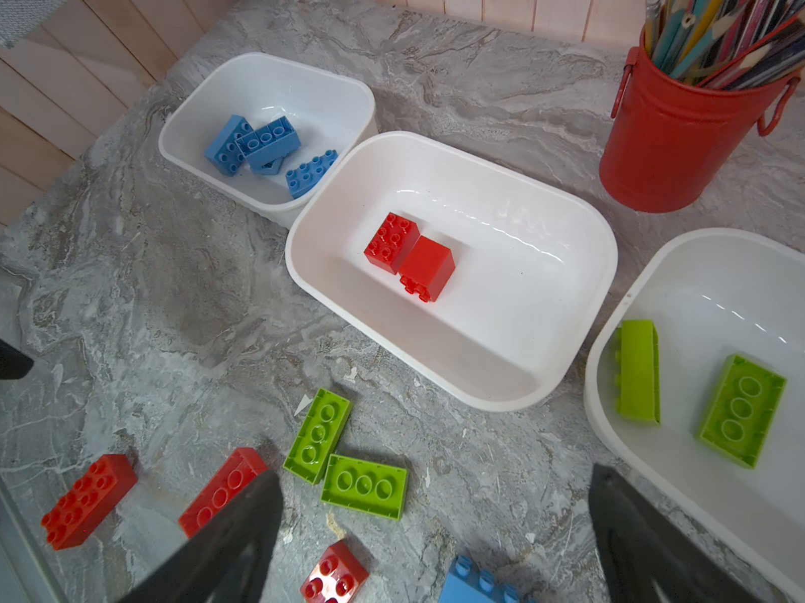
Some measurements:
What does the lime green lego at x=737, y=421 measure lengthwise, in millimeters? 64 millimeters.
